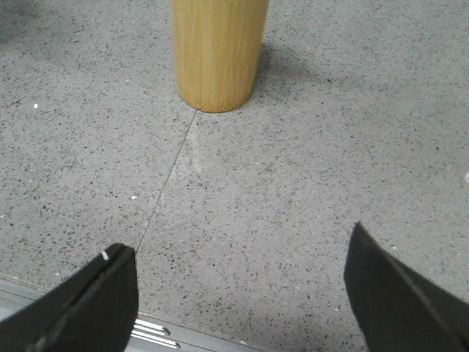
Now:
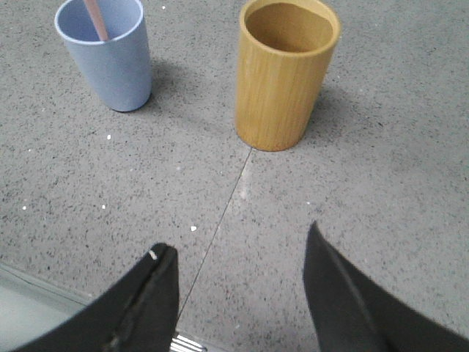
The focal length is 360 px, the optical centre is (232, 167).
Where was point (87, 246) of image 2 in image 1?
[12, 224]
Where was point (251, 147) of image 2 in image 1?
[196, 110]
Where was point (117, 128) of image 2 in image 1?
[45, 96]
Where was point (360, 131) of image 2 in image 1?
[309, 88]
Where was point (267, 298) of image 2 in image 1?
[216, 263]
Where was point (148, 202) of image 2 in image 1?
[81, 173]
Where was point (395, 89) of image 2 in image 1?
[343, 45]
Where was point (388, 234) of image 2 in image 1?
[339, 189]
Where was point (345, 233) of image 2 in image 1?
[296, 191]
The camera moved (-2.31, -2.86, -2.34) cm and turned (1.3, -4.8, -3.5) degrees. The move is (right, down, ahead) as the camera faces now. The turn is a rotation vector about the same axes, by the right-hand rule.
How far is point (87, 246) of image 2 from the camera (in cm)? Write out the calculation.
Match in image 1: (12, 224)
Lens distortion: small
Without the rotation = (12, 224) rotated by (-1.3, 4.8, 3.5) degrees = (48, 217)
Shift in x = 48 - 87 = -39 px
Pixels from centre = 48 - 232 = -184 px
Depth = (focal length × move right - pixels from centre × move ahead) / shift = (360 × (-2.31) - (-184) × (-2.34)) / (-39) = (-831.6 - 430.56) / (-39) = -1262.16 / (-39) = 32.4 cm
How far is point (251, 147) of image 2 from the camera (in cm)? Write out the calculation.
Match in image 1: (196, 110)
Lens distortion: small
Without the rotation = (196, 110) rotated by (-1.3, 4.8, 3.5) degrees = (230, 117)
Shift in y = 117 - 147 = -30 px
Pixels from centre = 117 - 167 = -50 px
Depth = (focal length × move down - pixels from centre × move ahead) / shift = (360 × (-2.86) - (-50) × (-2.34)) / (-30) = (-1029.6 - 117) / (-30) = -1146.6 / (-30) = 38.2 cm
